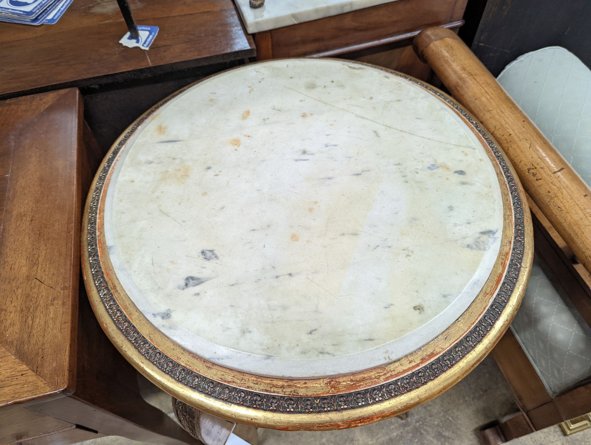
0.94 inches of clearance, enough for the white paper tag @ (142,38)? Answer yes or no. No.
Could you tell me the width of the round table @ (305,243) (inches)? 26.9 inches.
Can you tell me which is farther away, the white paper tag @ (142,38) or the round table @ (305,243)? The white paper tag.
